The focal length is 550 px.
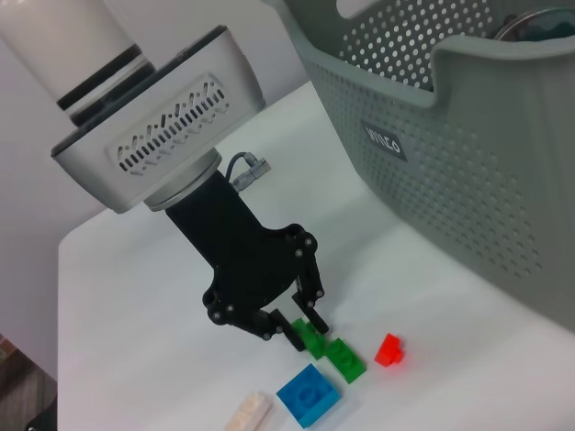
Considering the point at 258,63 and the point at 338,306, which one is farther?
the point at 258,63

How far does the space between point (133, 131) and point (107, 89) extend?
28 mm

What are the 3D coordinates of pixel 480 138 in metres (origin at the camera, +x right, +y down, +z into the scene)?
(0.092, -0.037, 0.266)

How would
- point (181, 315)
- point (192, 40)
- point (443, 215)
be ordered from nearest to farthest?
point (443, 215), point (181, 315), point (192, 40)

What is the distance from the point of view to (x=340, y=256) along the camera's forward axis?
1.556 ft

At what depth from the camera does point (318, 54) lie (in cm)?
40.1

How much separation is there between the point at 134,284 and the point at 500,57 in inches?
18.71

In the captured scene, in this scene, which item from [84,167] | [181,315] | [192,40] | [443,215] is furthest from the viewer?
[192,40]

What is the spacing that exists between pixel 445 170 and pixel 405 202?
4.03 inches

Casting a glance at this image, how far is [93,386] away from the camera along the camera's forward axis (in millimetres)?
497

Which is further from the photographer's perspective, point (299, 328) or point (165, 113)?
point (299, 328)

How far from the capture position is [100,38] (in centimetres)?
28.6

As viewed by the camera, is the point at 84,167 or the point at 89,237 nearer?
the point at 84,167

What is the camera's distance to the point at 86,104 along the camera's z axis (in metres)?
0.288

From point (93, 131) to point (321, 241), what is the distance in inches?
10.54

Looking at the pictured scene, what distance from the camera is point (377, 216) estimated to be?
19.32 inches

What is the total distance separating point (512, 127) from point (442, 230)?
0.156 meters

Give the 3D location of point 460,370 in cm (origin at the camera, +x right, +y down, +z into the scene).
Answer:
(10.6, 9.5, 34.1)

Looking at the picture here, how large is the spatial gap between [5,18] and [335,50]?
1.025 ft

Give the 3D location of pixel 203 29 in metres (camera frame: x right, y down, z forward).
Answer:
(-0.107, -0.238, 0.718)

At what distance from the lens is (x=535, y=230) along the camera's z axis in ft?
0.918

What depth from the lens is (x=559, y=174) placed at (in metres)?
0.237

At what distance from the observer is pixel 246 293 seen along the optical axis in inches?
14.37
